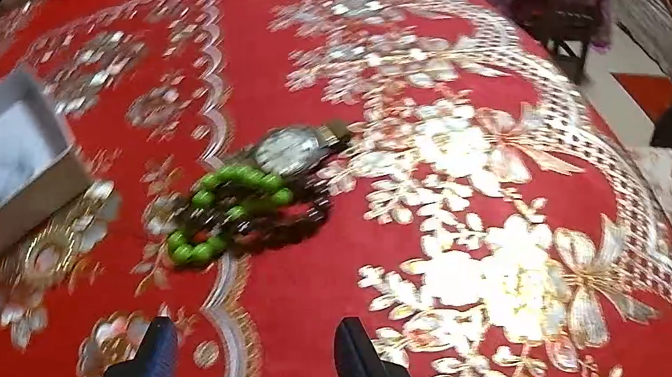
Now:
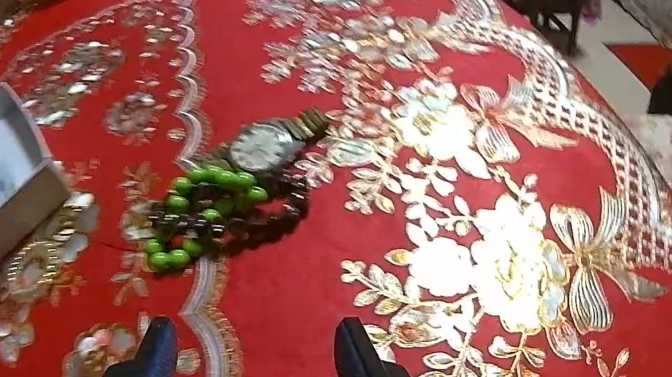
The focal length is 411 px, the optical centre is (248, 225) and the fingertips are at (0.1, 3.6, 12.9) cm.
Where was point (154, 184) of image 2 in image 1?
[176, 180]
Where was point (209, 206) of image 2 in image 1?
[235, 204]
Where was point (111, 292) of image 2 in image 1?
[131, 282]
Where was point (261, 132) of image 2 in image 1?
[285, 138]
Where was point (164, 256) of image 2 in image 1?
[188, 250]
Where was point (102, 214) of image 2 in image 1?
[123, 205]
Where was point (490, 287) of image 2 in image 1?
[497, 300]
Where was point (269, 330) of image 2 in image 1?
[289, 327]
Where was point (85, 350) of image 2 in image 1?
[101, 338]
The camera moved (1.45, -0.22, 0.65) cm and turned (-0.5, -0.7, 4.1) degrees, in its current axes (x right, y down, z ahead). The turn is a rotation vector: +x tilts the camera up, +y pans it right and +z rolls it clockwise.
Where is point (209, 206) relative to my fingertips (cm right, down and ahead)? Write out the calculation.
Match in image 1: (235, 204)
Lens distortion: small
Corrected for the turn = (235, 204) rotated by (0.5, 0.7, -4.1) degrees = (238, 201)
Parallax in x = 238 − 209 = 29 px
Pixels from centre = 238 − 248 = -10 px
Depth = (focal length × move right − pixels from centre × move ahead) / parallax = (411 × 1.45 − (-10) × 0.65) / 29 = (595.95 − (-6.5)) / 29 = 602.45 / 29 = 20.8 cm
Right of the camera = (x − centre x) × depth / focal length = (209 − 248) × 20.8 / 411 = -2.0 cm
Down from the camera = (y − centre y) × depth / focal length = (206 − 225) × 20.8 / 411 = -1.0 cm
From the fingertips = (right, down, depth) − fingertips = (-2.0, -1.0, 20.8) − (0.1, 3.6, 12.9) = (-2.1, -4.6, 7.9) cm
If I closed now, would that point be between the fingertips? no
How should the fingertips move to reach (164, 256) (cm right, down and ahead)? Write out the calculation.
Match in image 1: (188, 250)
Lens distortion: small
Corrected for the turn = (188, 250) rotated by (0.5, 0.7, -4.1) degrees = (195, 250)
Parallax in x = 195 − 164 = 31 px
Pixels from centre = 195 − 248 = -53 px
Depth = (focal length × move right − pixels from centre × move ahead) / parallax = (411 × 1.45 − (-53) × 0.65) / 31 = (595.95 − (-34.45)) / 31 = 630.4 / 31 = 20.3 cm
Right of the camera = (x − centre x) × depth / focal length = (164 − 248) × 20.3 / 411 = -4.1 cm
Down from the camera = (y − centre y) × depth / focal length = (256 − 225) × 20.3 / 411 = 1.5 cm
From the fingertips = (right, down, depth) − fingertips = (-4.1, 1.5, 20.3) − (0.1, 3.6, 12.9) = (-4.2, -2.1, 7.4) cm
If I closed now, would that point be between the fingertips? no
